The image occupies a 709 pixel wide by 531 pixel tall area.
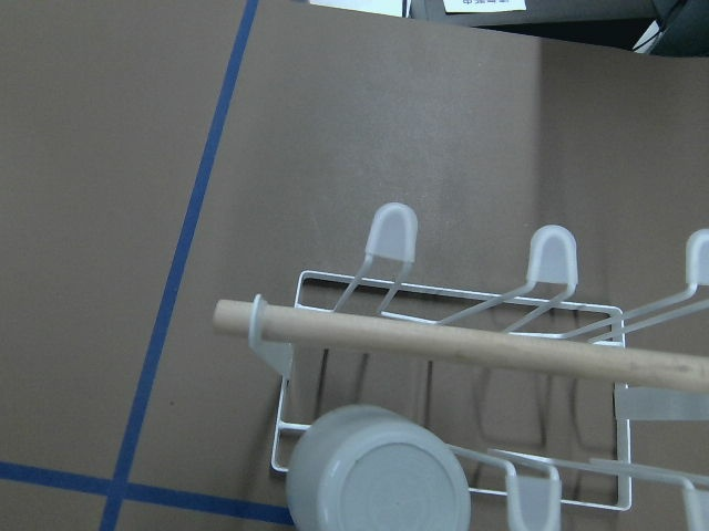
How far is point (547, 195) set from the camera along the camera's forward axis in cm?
39.8

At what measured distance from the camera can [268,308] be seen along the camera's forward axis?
18.8 cm

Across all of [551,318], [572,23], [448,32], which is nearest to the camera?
[551,318]

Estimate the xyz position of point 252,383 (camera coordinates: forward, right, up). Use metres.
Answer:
(0.348, -0.070, -0.081)

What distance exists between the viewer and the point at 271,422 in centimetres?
34.1

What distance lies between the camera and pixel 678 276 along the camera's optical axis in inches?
15.07

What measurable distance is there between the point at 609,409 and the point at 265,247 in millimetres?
268

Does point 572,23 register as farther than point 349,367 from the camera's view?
Yes

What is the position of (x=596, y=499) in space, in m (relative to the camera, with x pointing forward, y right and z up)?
(0.333, 0.157, -0.154)

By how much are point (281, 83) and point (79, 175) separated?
0.566 feet

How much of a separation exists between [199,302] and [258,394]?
7.7 cm

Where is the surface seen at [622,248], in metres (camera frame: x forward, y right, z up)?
(0.388, 0.202, 0.012)

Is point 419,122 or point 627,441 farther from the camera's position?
point 419,122

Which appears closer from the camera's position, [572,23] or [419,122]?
[419,122]

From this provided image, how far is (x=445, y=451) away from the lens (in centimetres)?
19.6

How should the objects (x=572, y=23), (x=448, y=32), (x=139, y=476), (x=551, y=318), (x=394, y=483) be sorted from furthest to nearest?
1. (x=572, y=23)
2. (x=448, y=32)
3. (x=551, y=318)
4. (x=139, y=476)
5. (x=394, y=483)

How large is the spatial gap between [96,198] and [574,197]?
364 mm

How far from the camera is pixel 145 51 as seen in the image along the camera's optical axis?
1.390 ft

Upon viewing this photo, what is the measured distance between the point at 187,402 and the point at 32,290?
0.455 ft

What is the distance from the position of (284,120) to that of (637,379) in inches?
12.46

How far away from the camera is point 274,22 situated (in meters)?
0.437

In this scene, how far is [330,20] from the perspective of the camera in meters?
0.440

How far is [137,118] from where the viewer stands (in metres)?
0.405
